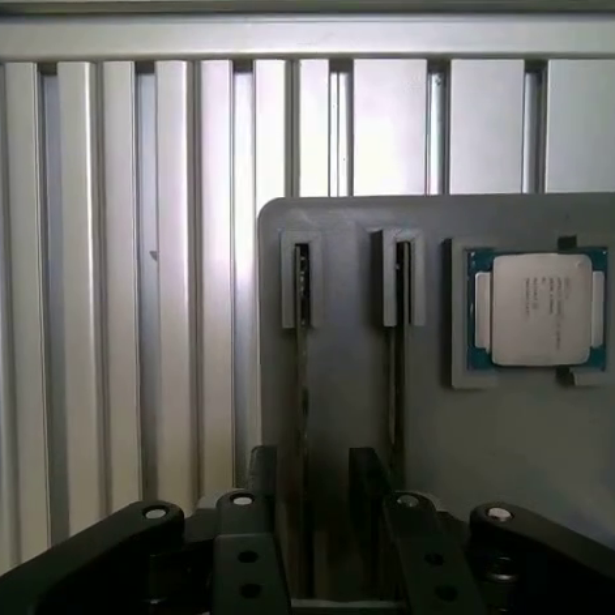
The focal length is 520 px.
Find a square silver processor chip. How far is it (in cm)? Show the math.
Pixel: (541, 291)
Edges: (541, 253), (541, 366)
Size in pixels = 366 - 253 = 113 px
Physical size ≈ 4.2 cm
Distance from the camera = focal length · physical size / size in pixels = 520 · 4.2 / 113 = 19.3 cm
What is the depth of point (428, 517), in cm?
9.9
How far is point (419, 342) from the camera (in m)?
0.206
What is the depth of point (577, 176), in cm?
20.8
